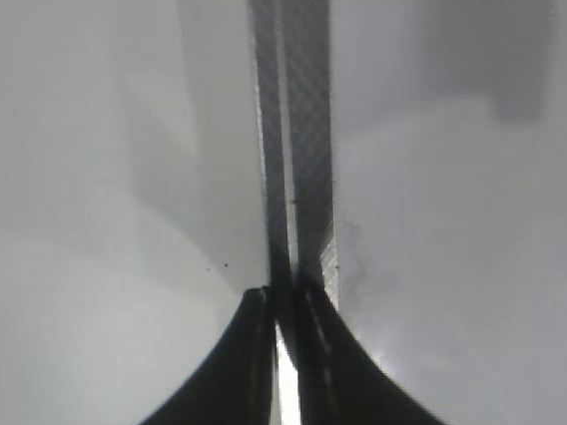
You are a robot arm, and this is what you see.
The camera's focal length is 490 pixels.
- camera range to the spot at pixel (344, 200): 12.0 cm
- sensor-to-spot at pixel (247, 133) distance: 11.4 cm
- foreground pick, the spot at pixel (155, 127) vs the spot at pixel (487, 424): the spot at pixel (155, 127)
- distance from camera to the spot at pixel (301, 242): 12.2 cm
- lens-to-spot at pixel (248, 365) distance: 8.4 cm
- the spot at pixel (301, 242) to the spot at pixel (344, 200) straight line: 1.5 cm
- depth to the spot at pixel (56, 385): 13.7 cm
